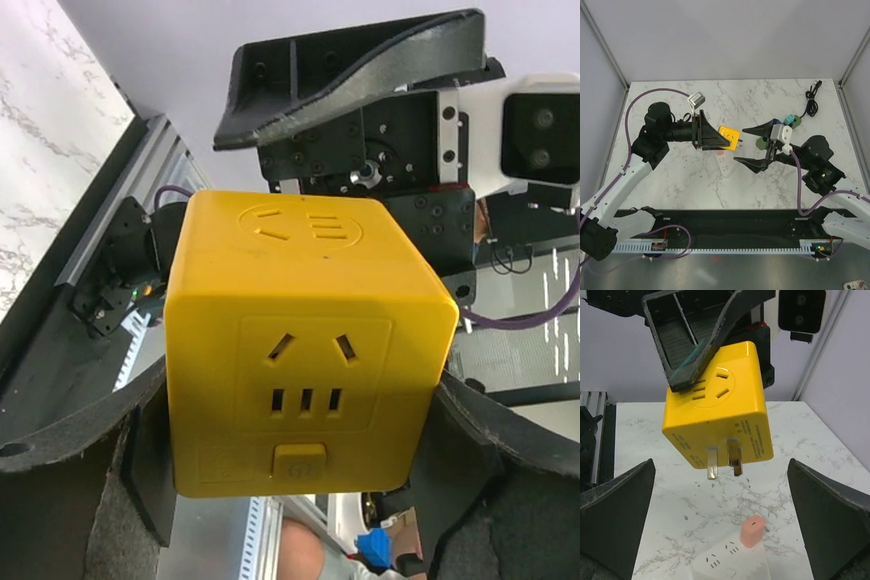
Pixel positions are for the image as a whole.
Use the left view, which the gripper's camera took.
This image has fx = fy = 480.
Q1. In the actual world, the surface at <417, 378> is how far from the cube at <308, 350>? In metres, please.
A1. 0.026 m

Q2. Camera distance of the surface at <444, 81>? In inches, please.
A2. 9.0 in

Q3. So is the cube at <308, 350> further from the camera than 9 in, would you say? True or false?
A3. false

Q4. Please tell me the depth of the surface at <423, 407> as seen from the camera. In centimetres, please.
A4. 10.6 cm

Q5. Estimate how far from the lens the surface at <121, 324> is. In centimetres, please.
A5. 58.4 cm

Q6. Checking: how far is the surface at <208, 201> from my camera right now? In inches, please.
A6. 5.1 in

